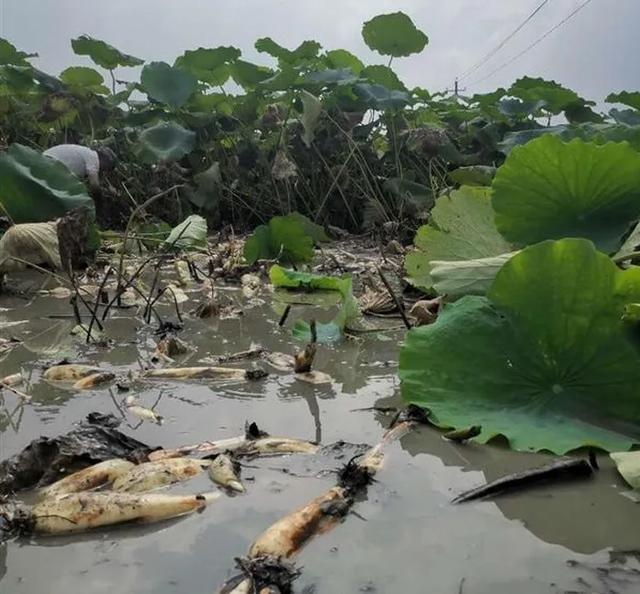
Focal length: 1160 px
- How far away from the viewer does the large green lotus leaf near [455, 234] sit?
- approx. 3.59 m
- What's the distance to the broken stem near [394, 298] from the camera position?
- approx. 3.46 m
